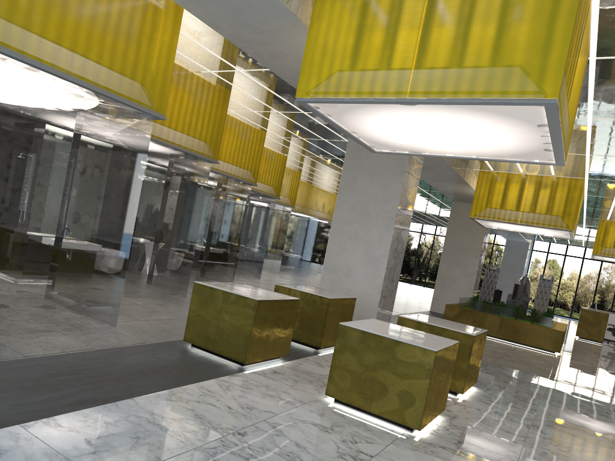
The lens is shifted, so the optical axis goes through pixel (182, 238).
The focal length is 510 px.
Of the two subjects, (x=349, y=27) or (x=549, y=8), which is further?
(x=349, y=27)

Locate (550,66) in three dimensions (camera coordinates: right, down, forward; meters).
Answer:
(3.93, -1.83, 5.47)

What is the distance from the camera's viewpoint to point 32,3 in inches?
270

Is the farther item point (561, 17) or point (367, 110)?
point (367, 110)

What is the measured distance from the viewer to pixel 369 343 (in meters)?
6.96

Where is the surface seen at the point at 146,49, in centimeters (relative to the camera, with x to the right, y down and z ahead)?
(-59, -317, 860)

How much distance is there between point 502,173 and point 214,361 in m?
15.3

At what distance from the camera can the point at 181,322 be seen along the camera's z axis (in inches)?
430

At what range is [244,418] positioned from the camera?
605 centimetres

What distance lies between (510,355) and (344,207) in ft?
23.0

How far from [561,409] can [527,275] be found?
13.9 metres

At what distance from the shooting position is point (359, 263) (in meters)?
13.2

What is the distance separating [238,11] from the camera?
7.62 m

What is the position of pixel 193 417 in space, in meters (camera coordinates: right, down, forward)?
(0.11, 2.03, 5.79)

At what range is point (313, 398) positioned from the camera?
7.32m

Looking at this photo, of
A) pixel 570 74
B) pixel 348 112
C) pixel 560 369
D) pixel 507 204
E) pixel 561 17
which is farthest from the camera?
pixel 507 204

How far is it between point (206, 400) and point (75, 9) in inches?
225

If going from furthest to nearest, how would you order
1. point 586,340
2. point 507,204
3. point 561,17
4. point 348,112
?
point 586,340
point 507,204
point 348,112
point 561,17

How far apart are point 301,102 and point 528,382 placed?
29.6 ft

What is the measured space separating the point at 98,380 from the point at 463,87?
561 centimetres

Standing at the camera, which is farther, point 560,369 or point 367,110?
point 560,369

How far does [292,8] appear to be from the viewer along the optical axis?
7292 millimetres

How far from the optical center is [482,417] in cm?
802
